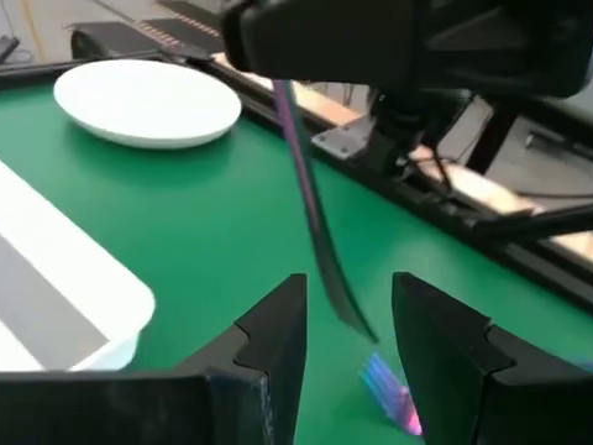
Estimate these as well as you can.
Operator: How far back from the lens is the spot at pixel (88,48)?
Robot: Approx. 541 mm.
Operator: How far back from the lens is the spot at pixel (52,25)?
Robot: Approx. 2860 mm.
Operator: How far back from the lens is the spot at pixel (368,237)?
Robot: Approx. 386 mm.
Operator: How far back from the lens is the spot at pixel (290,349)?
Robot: Approx. 79 mm.
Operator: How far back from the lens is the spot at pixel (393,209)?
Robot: Approx. 431 mm.
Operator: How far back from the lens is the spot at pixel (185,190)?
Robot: Approx. 385 mm.
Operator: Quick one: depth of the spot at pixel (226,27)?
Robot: Approx. 78 mm.
